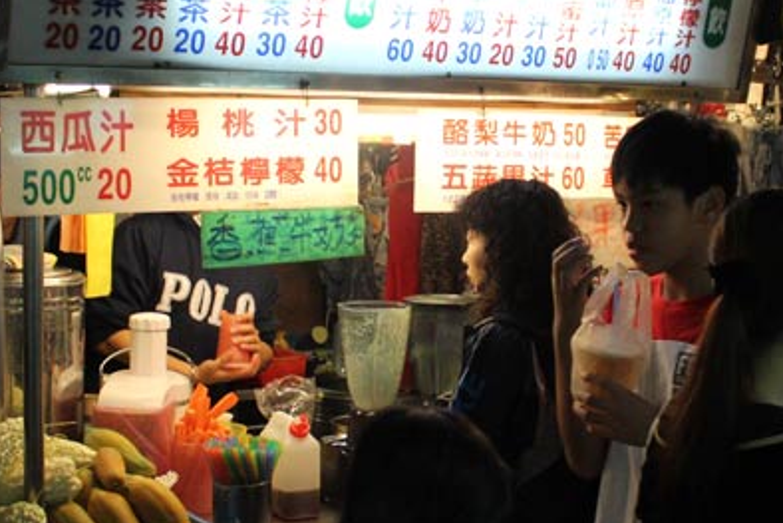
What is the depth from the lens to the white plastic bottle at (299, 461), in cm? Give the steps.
Edges: (296, 415), (296, 521)
Physical size across the view ≈ 31.5 cm
Apparent size = 521 − 415 = 106 px
Focal length ≈ 1260 px
Distance from the camera = focal length × physical size / apparent size = 1260 × 31.5 / 106 = 374.4 cm
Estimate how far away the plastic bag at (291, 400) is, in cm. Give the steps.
Edges: (255, 397), (320, 397)
Physical size across the view ≈ 20.4 cm
Apparent size = 320 − 255 = 65 px
Distance from the camera = focal length × physical size / apparent size = 1260 × 20.4 / 65 = 395.4 cm
